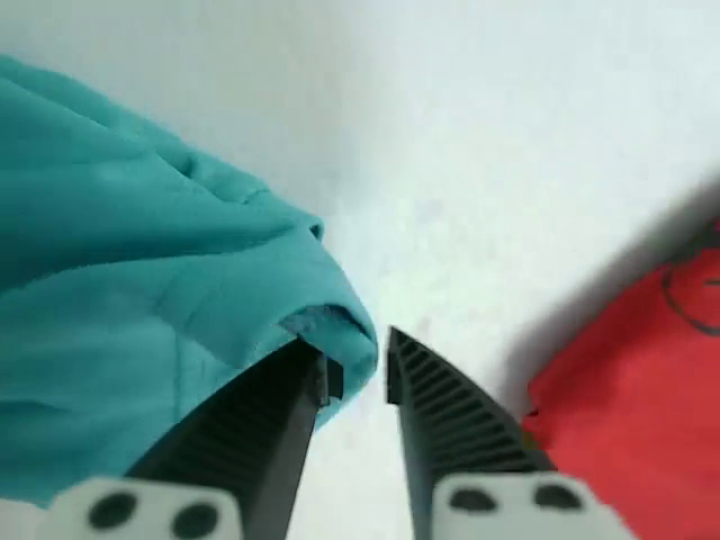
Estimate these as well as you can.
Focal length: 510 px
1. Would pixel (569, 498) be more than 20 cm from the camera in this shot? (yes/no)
No
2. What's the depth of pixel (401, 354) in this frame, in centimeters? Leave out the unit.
12.1
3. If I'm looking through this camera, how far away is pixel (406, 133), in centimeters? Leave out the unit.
14.9
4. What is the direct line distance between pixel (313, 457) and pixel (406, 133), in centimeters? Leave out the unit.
12.3
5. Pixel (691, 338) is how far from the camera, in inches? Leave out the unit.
5.9
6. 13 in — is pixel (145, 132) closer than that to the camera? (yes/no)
Yes
